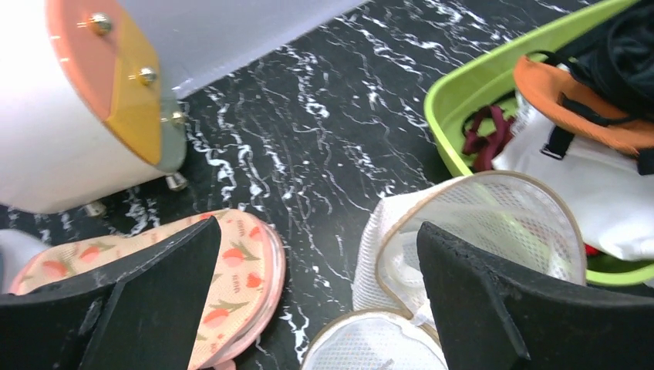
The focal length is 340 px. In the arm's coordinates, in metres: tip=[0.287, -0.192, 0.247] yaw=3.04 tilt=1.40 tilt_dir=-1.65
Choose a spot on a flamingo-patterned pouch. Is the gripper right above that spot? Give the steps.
Flamingo-patterned pouch: at (244, 294)
Where the gripper would land: (352, 312)
Gap right in the picture ≈ -0.116 m
Gap up in the picture ≈ 0.022 m
Picture right, in the arm's axes = (cos(yaw), sin(yaw)) = (cos(3.04), sin(3.04)) = (-0.995, 0.101)
Picture up, in the arm's axes = (-sin(yaw), cos(yaw)) = (-0.101, -0.995)
Move = gap right * picture right + gap up * picture up = -0.116 * (-0.995, 0.101) + 0.022 * (-0.101, -0.995) = (0.113, -0.034) m
Target = tip + move = (0.287, -0.192) + (0.113, -0.034) = (0.400, -0.226) m
Length of the move = sqrt(0.113^2 + (-0.034)^2) = 0.118 m
Lined up (within 0.02 m)? 0.118 >= 0.02, so no
